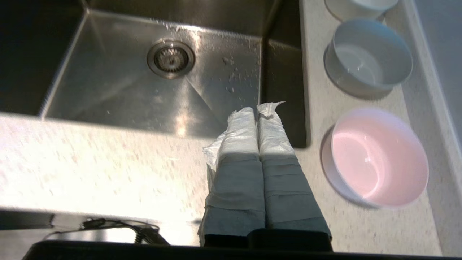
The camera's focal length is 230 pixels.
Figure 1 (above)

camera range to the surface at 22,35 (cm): 42.6
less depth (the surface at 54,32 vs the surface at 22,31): surface at 22,31
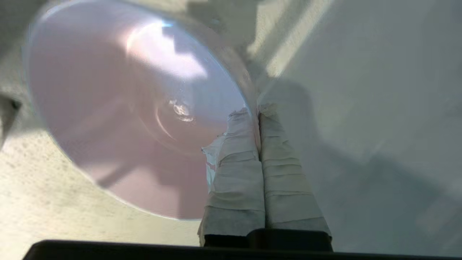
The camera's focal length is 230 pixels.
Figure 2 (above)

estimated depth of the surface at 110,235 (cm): 30.4
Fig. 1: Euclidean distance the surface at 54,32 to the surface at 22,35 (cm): 8.9
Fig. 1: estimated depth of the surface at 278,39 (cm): 51.9
